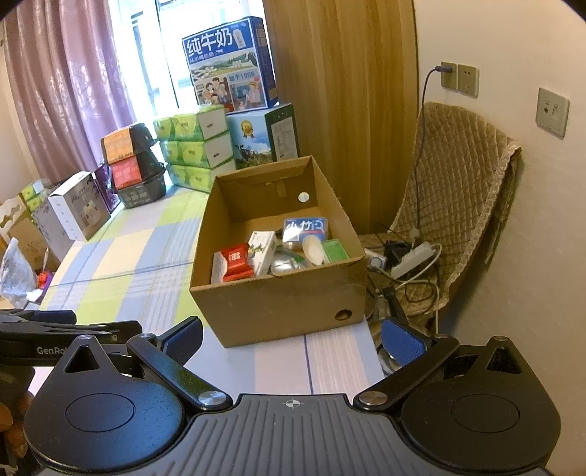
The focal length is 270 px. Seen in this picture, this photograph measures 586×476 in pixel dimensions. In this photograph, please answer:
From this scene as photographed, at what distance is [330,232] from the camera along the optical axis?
518 mm

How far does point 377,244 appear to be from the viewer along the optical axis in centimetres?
96.8

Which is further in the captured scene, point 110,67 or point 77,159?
point 77,159

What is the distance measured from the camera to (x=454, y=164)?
647 millimetres

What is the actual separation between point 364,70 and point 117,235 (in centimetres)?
92.6

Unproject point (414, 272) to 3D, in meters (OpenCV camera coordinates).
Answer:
(0.387, 0.060, 0.814)

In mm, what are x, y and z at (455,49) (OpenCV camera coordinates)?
(465, -582, 518)

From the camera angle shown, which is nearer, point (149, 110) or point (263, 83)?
point (263, 83)

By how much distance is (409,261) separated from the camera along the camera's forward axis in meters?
0.793

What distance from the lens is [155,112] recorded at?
155.2cm

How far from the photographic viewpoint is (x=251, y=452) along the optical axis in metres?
0.040

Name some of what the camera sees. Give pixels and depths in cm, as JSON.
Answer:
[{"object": "quilted chair", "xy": [450, 205], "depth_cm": 69.5}, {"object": "power strip", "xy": [411, 259], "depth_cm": 79.0}, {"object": "white spoon", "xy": [314, 249], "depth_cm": 48.0}, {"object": "white carton", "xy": [261, 251], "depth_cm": 43.4}, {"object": "red snack packet", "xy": [236, 261], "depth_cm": 39.5}, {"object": "green-and-white carton", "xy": [336, 249], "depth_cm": 42.1}]

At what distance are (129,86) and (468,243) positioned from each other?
1871 millimetres

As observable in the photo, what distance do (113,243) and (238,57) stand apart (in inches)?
24.26

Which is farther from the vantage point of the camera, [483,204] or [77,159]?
[77,159]

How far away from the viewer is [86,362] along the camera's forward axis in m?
0.066

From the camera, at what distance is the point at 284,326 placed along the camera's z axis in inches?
14.49

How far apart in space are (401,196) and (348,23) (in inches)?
28.00
